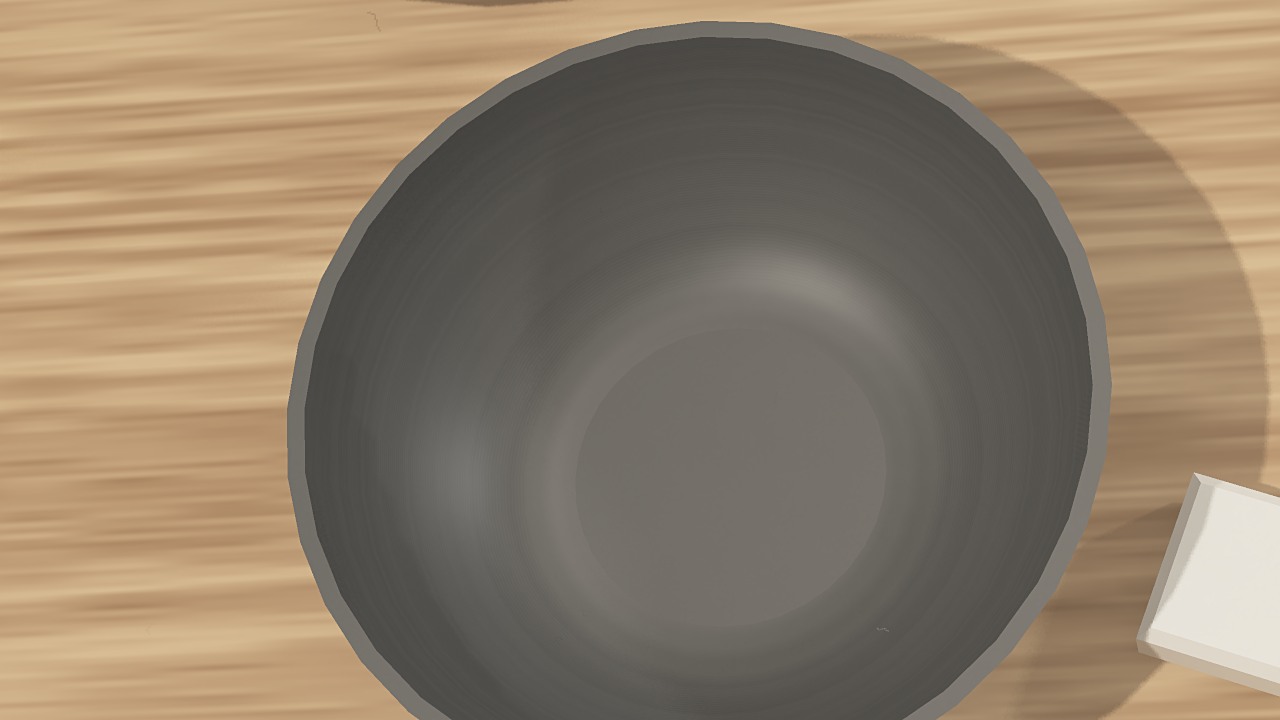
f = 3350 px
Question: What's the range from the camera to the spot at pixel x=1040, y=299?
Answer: approximately 0.549 m

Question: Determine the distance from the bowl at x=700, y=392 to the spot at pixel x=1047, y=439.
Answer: approximately 0.067 m

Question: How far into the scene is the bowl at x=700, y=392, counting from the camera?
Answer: approximately 0.581 m

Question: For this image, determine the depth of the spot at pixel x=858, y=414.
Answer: approximately 0.574 m

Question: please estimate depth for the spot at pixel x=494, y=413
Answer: approximately 0.582 m

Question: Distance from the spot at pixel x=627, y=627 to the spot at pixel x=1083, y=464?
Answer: approximately 0.089 m

